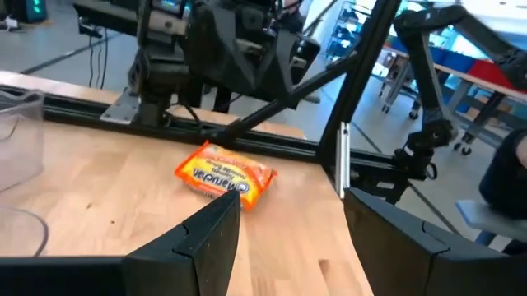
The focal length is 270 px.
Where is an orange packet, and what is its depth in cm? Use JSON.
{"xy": [216, 171], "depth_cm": 40.3}
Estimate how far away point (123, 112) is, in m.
0.499
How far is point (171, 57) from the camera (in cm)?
43.6
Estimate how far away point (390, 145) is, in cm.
318.3
